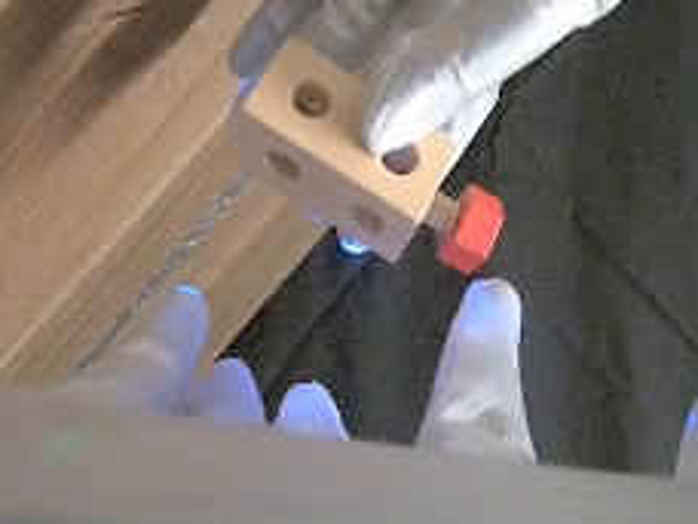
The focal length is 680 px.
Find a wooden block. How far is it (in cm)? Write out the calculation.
Position in the image: (301, 111)
Opposite edges: (249, 90), (428, 209)
Size in pixels = √((428 - 249)² + (209 - 90)²) = 215 px
Actual size ≈ 6.4 cm
Distance from the camera = focal length × actual size / size in pixels = 680 × 6.4 / 215 = 20.2 cm
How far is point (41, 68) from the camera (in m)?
0.25
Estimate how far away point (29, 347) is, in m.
0.38
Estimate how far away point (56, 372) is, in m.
0.43
